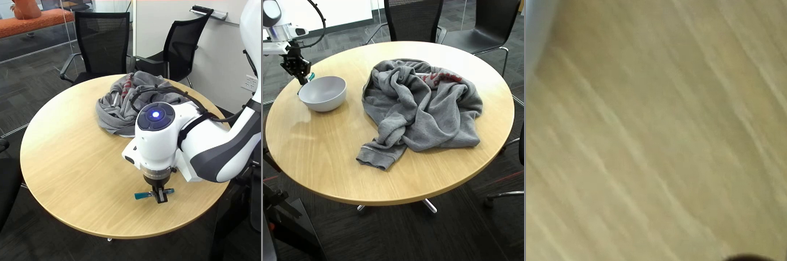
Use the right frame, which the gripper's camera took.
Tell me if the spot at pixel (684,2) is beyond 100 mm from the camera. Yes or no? yes
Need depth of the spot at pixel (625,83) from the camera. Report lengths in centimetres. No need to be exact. 19 cm
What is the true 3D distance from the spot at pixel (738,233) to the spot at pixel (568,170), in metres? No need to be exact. 0.05 m
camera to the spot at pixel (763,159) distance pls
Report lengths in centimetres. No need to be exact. 19 cm
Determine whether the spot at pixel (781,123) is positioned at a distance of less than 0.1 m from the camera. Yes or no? no
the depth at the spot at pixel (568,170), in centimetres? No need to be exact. 20 cm
